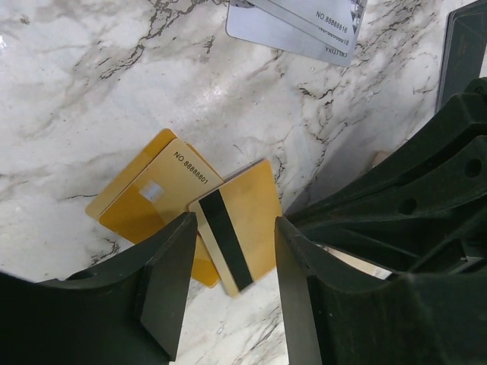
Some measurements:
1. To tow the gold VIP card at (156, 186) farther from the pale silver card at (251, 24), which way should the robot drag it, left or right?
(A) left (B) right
A
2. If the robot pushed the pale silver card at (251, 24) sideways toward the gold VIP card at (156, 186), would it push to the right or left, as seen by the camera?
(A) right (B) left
B
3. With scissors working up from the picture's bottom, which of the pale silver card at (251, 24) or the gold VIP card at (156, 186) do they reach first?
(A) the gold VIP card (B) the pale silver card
A
